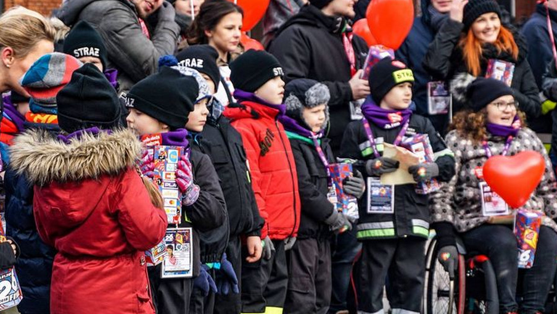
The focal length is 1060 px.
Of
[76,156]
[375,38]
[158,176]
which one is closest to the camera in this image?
[76,156]

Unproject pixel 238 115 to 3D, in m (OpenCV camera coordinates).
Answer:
(-0.25, -0.26, 6.55)

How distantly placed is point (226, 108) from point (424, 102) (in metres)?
2.14

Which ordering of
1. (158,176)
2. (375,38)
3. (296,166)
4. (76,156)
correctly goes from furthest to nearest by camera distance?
(375,38)
(296,166)
(158,176)
(76,156)

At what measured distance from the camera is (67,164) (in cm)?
432

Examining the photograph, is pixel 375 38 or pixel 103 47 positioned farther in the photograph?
pixel 375 38

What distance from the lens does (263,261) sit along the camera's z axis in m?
6.40

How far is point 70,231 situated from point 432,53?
4.06 metres

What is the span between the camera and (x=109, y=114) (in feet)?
14.8

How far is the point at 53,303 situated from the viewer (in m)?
4.48

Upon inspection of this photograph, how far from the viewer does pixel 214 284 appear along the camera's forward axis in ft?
18.5

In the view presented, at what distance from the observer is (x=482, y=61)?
792 centimetres

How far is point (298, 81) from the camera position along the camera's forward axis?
7.08 meters

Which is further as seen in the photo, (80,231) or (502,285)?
(502,285)

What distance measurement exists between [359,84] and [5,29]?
3.13 meters

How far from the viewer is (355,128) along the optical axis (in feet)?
23.8

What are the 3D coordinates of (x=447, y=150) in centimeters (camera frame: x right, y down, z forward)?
(115, -4, 725)

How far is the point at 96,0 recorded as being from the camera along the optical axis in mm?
6495

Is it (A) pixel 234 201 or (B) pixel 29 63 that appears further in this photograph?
(A) pixel 234 201

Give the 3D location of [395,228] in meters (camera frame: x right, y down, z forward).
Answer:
(0.77, 0.47, 7.05)

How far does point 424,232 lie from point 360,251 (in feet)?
1.66

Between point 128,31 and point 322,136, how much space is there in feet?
4.88

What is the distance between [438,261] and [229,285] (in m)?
2.02
